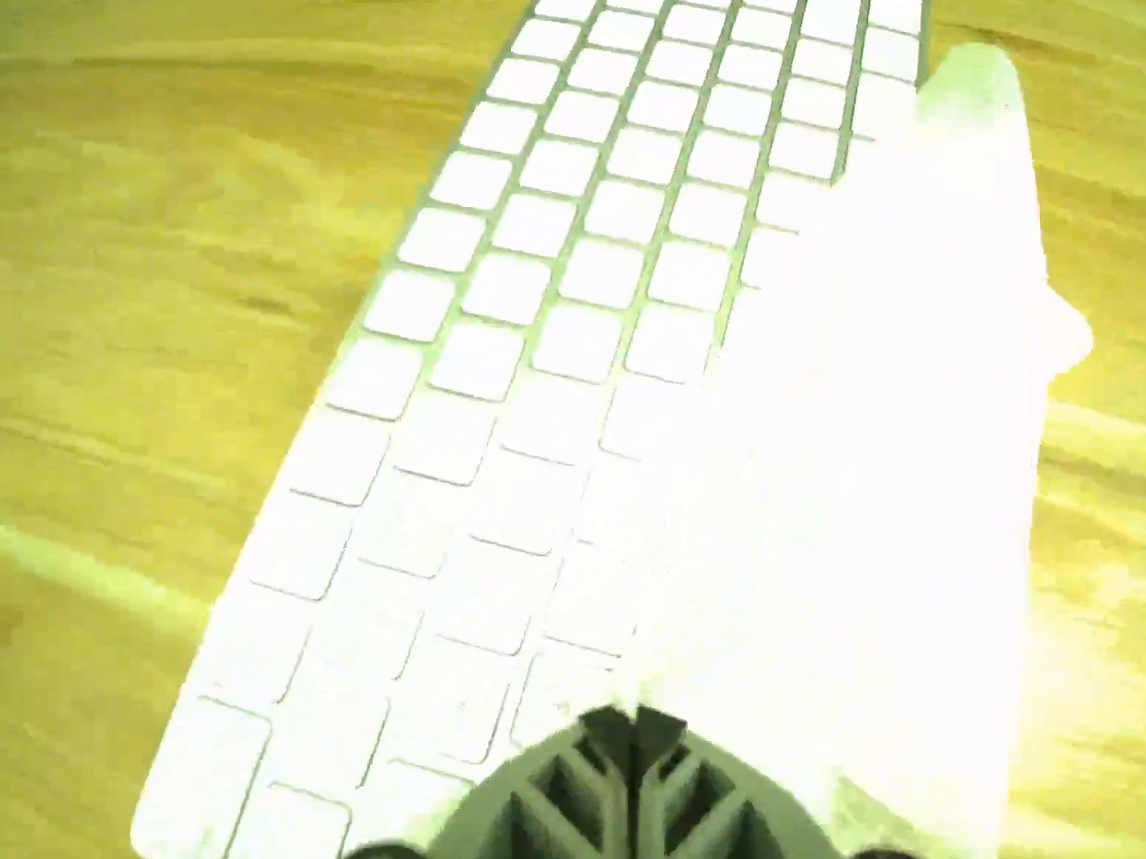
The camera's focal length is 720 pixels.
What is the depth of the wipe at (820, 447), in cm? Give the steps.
True size: about 7.2 cm
Edge pixels: (680, 423), (1034, 485)
Size in pixels = sqrt((1034 - 680)^2 + (485 - 423)^2) = 359 px
Depth = focal length * true size / size in pixels = 720 * 7.2 / 359 = 14.4 cm
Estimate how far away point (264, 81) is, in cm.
19.6
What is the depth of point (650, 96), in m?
0.181
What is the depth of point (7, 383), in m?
0.158
